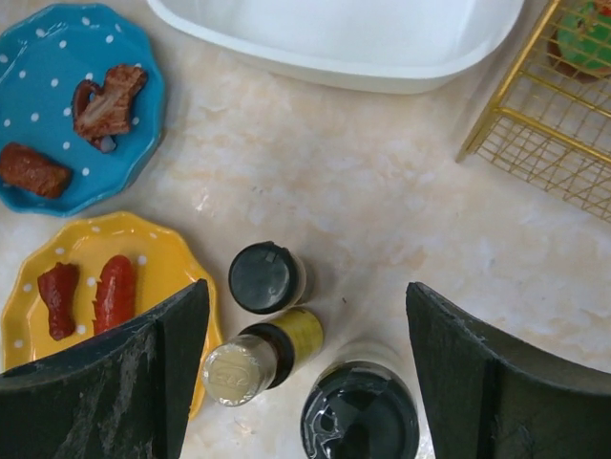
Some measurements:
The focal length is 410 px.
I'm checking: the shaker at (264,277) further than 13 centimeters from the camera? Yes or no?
yes

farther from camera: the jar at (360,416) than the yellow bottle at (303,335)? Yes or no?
no

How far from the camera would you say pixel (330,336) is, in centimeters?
approx. 32.8 centimeters

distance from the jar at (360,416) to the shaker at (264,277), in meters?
approx. 0.088 meters

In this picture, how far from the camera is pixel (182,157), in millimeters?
approx. 369 millimeters

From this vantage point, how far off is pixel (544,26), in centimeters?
approx. 19.0 centimeters

